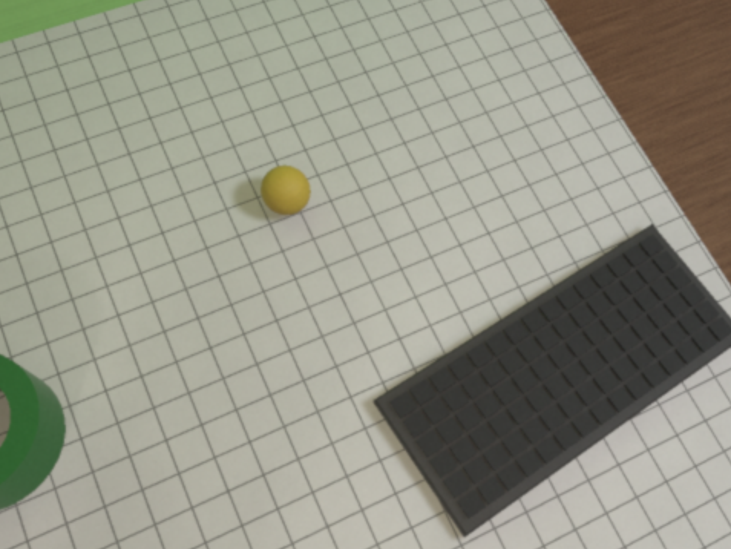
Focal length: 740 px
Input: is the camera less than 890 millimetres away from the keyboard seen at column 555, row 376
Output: yes
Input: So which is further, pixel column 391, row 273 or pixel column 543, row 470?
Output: pixel column 391, row 273
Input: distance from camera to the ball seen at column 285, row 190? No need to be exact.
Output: 644 millimetres
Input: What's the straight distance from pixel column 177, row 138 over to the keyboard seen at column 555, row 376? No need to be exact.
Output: 404 millimetres
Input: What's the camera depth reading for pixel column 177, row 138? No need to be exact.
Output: 715 millimetres
